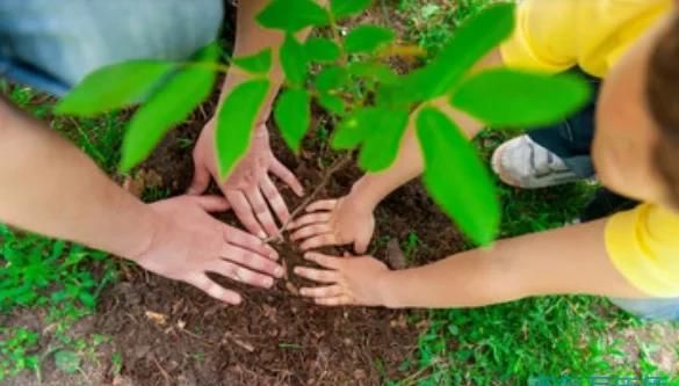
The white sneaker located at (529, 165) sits 2.06 meters from the camera.
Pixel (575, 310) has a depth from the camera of 2.08 meters.
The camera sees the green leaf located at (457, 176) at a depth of 1.19 meters.
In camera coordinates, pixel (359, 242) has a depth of 1.98 meters.
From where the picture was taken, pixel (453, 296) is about 1.87 meters away.
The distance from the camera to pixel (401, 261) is 2.03 meters.
